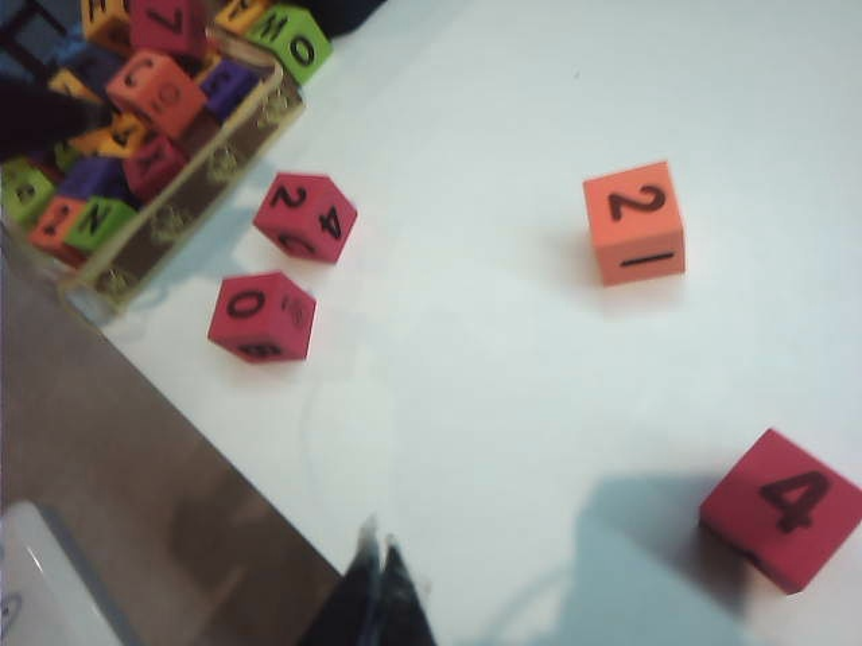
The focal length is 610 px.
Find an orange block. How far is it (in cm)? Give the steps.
Position in the image: (636, 222)
Edges: (626, 171), (645, 278)
Size in pixels = √((645 − 626)² + (278 − 171)²) = 109 px
Physical size ≈ 6.7 cm
Depth = focal length × physical size ÷ size in pixels = 610 × 6.7 ÷ 109 = 37.5 cm
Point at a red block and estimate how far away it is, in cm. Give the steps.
Position in the image: (306, 216)
Edges: (265, 197), (349, 233)
Size in pixels = √((349 − 265)² + (233 − 197)²) = 91 px
Physical size ≈ 7.0 cm
Depth = focal length × physical size ÷ size in pixels = 610 × 7.0 ÷ 91 = 46.9 cm
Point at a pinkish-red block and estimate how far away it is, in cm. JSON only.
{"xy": [783, 508], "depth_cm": 26.9}
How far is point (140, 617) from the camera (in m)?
1.258
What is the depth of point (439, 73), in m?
0.549
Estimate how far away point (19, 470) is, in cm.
156.1
